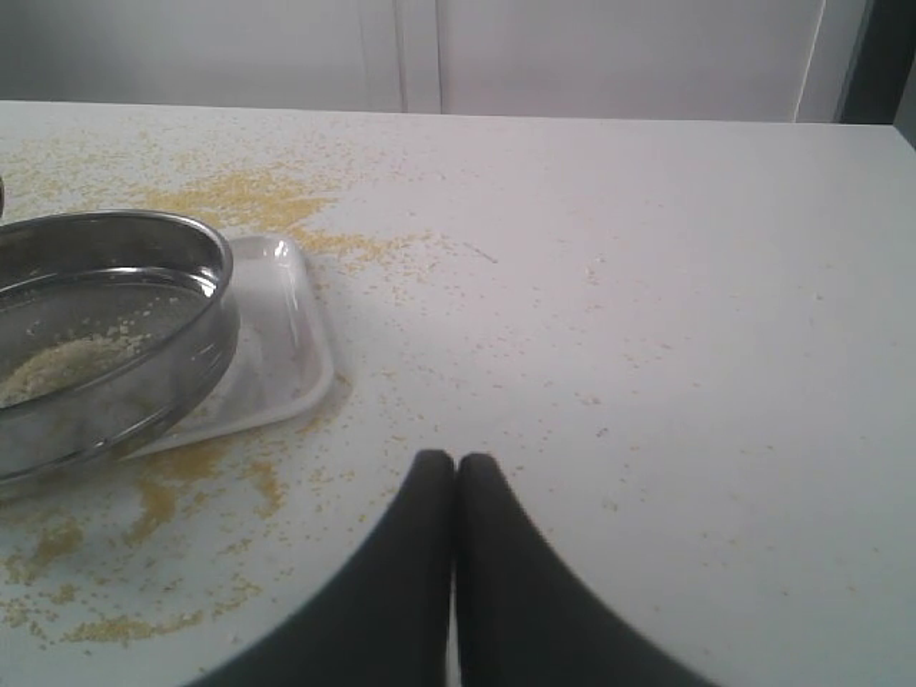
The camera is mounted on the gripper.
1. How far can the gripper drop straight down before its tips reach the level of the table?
approximately 16.1 cm
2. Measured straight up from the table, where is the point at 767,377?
approximately 0.0 cm
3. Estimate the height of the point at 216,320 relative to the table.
approximately 4.7 cm
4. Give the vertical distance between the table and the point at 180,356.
approximately 4.8 cm
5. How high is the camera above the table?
approximately 25.8 cm
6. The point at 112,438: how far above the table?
approximately 2.9 cm
